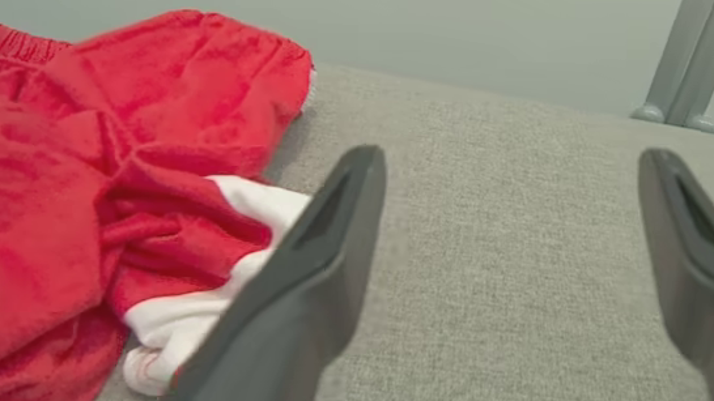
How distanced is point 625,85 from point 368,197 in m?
0.666

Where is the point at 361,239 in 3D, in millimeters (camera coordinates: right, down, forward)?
(1, 5, 92)

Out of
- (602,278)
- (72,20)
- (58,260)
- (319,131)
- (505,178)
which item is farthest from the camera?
(72,20)

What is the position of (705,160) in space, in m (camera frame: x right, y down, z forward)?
(0.214, -0.023, 0.362)

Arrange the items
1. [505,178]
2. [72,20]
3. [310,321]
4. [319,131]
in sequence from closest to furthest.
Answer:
[310,321]
[505,178]
[319,131]
[72,20]

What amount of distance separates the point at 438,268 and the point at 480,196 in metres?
0.056

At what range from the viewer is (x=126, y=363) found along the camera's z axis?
0.219 m

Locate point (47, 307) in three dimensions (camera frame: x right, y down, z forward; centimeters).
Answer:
(-8.7, 3.0, 20.6)

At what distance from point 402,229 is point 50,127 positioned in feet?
0.450

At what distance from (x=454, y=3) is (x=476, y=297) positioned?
48.5cm

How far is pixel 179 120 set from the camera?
289 millimetres

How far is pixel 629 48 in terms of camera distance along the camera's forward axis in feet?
2.131

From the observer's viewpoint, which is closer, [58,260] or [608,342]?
[58,260]

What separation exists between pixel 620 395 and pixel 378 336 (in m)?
0.089

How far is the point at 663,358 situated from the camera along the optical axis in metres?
0.231

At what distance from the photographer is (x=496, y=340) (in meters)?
0.236

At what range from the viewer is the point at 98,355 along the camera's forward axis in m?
0.220

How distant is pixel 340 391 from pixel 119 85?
0.182 m

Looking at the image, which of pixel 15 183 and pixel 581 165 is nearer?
pixel 15 183

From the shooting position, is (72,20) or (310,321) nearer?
(310,321)

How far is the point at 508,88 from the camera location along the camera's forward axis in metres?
0.712

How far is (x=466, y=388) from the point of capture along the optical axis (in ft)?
0.725

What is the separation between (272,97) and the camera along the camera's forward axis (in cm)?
29.5
